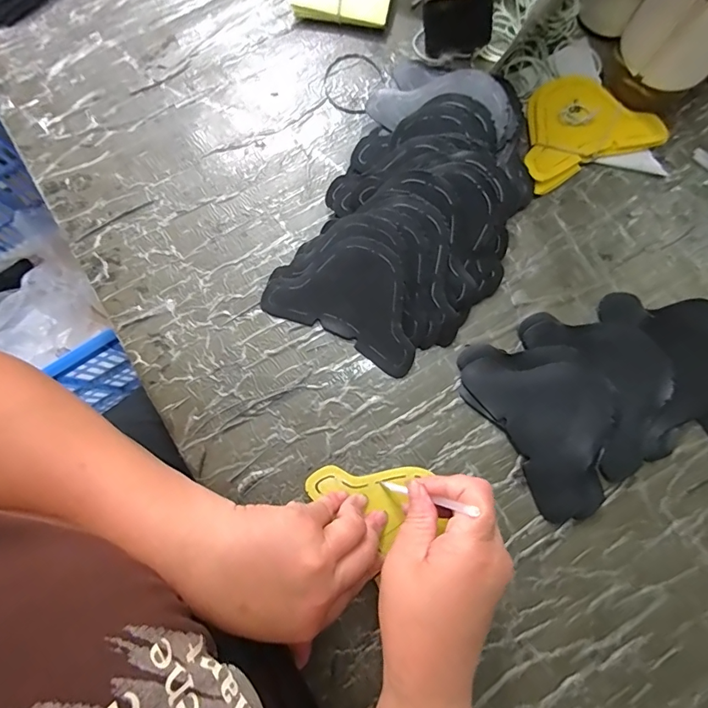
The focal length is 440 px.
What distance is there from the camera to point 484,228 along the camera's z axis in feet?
1.168

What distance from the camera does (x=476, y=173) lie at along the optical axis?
0.345 meters

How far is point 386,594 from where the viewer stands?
0.257 m

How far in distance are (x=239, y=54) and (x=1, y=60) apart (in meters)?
0.217

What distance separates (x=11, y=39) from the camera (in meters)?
0.410

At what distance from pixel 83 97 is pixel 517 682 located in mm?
602

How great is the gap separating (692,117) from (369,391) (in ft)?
1.299

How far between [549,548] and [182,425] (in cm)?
30.1

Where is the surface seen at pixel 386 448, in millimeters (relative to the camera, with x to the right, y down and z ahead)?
(26, 75, 351)

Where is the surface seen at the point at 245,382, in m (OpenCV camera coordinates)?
(-0.088, 0.023, 0.357)

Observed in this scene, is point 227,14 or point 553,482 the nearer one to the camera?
point 553,482

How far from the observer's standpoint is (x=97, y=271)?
14.51 inches

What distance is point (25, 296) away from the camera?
768 millimetres

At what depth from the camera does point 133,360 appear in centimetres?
35.6

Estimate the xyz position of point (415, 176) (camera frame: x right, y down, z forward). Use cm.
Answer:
(4.9, -14.2, 35.1)

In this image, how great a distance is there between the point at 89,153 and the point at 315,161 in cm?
20.1

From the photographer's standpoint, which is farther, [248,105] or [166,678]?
[248,105]

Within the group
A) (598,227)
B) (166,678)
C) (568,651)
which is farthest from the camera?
(598,227)

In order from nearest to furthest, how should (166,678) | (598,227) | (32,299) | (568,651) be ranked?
(166,678) → (568,651) → (598,227) → (32,299)

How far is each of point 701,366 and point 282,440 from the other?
33.9 cm

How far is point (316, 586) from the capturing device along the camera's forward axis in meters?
0.261

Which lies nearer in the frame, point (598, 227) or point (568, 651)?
point (568, 651)

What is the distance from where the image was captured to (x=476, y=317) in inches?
14.69
